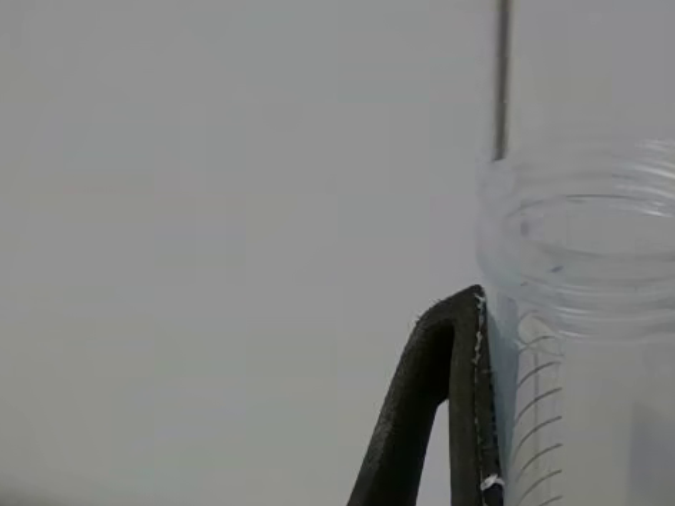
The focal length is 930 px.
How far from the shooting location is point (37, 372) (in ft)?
1.71

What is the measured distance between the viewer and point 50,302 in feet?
1.58

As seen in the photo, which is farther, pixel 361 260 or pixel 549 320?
pixel 361 260

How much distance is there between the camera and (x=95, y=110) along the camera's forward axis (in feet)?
1.32

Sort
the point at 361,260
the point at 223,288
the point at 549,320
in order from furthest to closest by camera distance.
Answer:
the point at 223,288 > the point at 361,260 > the point at 549,320

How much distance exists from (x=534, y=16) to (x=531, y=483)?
7.75 inches

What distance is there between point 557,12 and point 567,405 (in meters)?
0.19

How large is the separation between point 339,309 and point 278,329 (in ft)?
0.12

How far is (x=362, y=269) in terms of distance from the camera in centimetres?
40.2

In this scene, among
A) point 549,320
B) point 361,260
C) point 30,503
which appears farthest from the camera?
point 30,503

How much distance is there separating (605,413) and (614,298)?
0.067 ft

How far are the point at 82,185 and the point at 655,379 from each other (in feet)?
1.08

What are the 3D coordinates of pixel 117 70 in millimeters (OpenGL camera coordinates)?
(-80, 68, -385)

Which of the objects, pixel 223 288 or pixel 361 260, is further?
pixel 223 288

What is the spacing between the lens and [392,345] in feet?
1.38

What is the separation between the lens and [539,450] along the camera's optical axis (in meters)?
0.15

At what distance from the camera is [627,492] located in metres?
0.15

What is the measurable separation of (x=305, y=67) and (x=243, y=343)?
151 millimetres

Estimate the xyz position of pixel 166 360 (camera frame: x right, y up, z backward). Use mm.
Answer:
(-81, -54, -480)

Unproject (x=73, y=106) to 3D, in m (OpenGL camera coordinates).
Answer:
(-0.101, 0.056, -0.404)

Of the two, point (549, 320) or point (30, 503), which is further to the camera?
point (30, 503)

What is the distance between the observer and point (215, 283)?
17.20 inches

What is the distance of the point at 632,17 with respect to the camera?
0.30 metres
